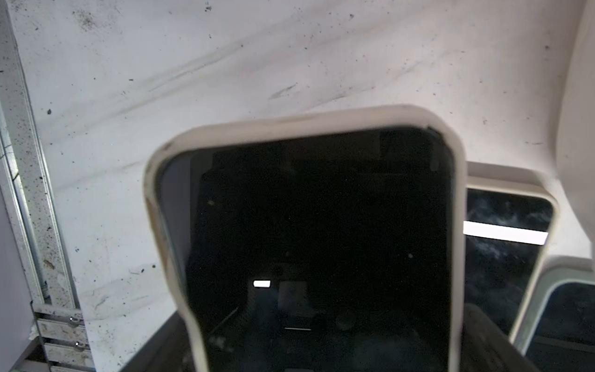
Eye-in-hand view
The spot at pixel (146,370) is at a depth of 2.8 inches.
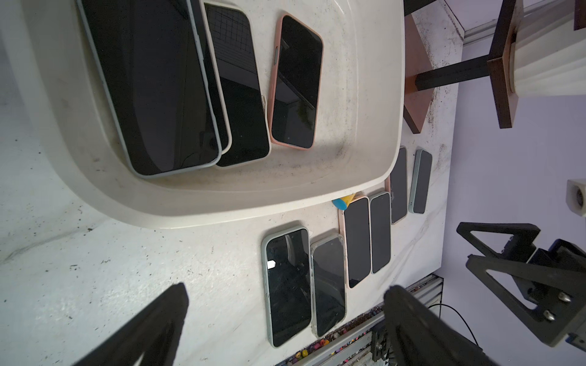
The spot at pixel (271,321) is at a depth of 10.9 inches.
